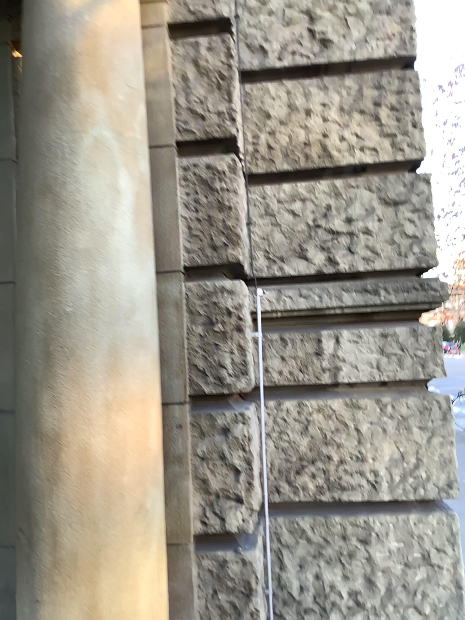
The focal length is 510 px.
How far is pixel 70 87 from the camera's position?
1.46 m

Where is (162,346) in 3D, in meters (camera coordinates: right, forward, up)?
(-0.26, 1.96, -0.16)

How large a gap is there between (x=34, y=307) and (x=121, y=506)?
0.58 meters

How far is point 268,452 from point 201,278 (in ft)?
2.85

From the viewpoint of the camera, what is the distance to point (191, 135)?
209 cm

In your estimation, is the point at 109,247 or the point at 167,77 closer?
the point at 109,247

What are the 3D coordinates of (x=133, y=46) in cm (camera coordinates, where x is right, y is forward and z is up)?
(-30, 158, 79)

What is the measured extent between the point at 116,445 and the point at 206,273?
2.77 feet

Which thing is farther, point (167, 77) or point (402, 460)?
point (402, 460)

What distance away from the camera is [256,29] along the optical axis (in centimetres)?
252

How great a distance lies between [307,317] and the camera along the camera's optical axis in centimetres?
243

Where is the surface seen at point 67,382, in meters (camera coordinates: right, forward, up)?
(-0.43, 1.35, -0.21)

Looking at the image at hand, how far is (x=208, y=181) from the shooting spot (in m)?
2.06

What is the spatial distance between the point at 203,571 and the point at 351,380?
39.7 inches

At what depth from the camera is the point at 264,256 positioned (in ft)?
7.97

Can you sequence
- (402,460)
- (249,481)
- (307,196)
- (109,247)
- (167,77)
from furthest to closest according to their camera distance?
(307,196), (402,460), (167,77), (249,481), (109,247)

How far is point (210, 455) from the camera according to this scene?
194 cm

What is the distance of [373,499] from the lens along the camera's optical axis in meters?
2.25

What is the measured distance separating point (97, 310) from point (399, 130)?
1743 mm

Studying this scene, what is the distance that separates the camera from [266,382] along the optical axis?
2.36 metres

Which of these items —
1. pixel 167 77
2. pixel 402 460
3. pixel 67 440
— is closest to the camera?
pixel 67 440

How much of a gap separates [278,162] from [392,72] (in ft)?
2.23
